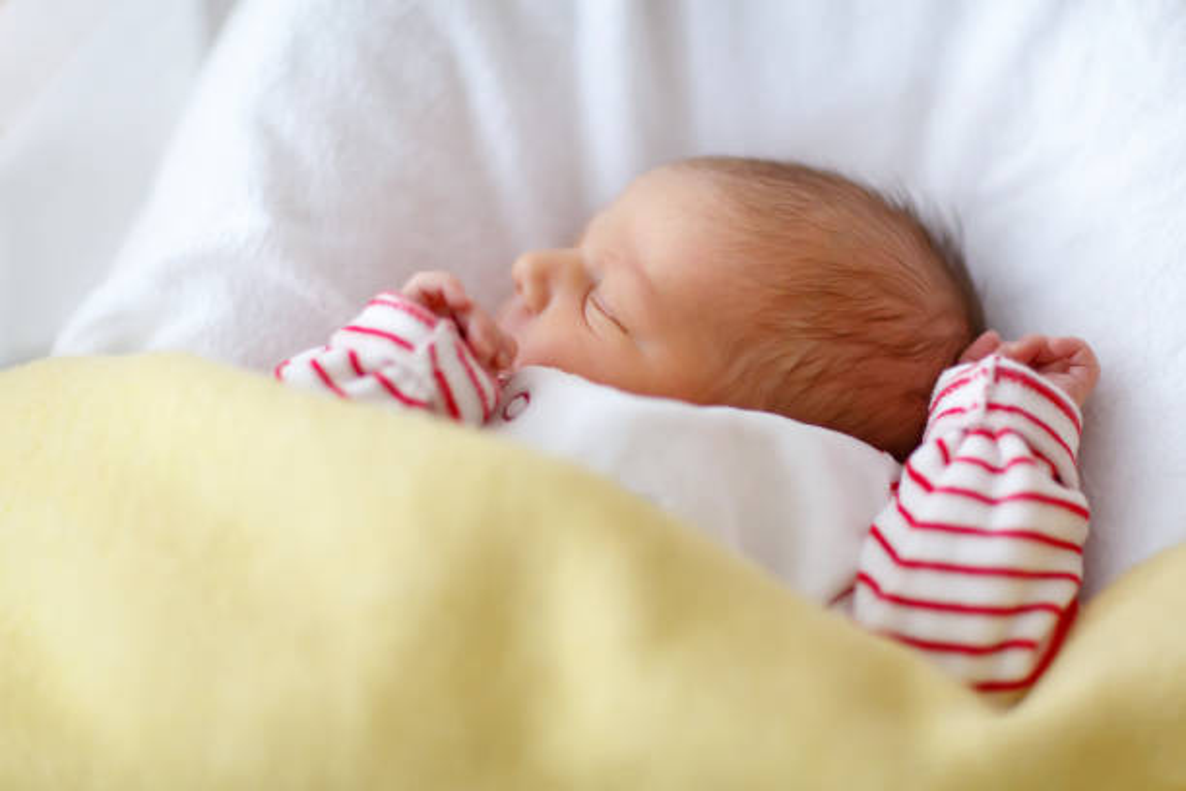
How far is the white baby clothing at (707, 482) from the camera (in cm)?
71.8
